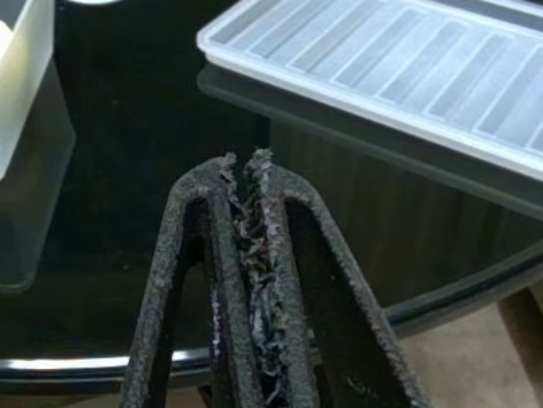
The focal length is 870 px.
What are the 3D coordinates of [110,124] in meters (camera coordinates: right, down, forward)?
(-0.100, -0.050, 0.535)

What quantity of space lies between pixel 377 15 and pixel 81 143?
0.242m

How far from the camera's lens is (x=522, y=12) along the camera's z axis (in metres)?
0.637

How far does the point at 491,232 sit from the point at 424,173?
55 millimetres

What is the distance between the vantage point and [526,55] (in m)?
0.607

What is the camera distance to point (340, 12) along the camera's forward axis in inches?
25.20

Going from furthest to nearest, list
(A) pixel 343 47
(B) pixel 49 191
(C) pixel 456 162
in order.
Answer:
(A) pixel 343 47
(C) pixel 456 162
(B) pixel 49 191

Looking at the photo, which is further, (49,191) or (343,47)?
(343,47)

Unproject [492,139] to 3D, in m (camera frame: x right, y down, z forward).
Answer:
(0.125, -0.038, 0.529)

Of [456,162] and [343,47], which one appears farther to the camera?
[343,47]

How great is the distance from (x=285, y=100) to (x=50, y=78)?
0.506 ft

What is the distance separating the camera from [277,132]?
538 millimetres

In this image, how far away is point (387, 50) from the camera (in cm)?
60.4

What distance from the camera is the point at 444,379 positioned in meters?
0.930

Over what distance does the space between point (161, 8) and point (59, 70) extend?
10.7cm

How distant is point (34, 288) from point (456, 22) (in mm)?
365

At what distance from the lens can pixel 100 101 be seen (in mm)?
553

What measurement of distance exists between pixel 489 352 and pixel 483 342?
0.52 inches

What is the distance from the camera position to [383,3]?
0.654m

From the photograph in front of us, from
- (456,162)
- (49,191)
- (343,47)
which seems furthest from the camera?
(343,47)

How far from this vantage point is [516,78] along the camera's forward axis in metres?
0.585

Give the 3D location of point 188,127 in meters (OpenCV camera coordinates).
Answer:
(-0.052, -0.048, 0.538)
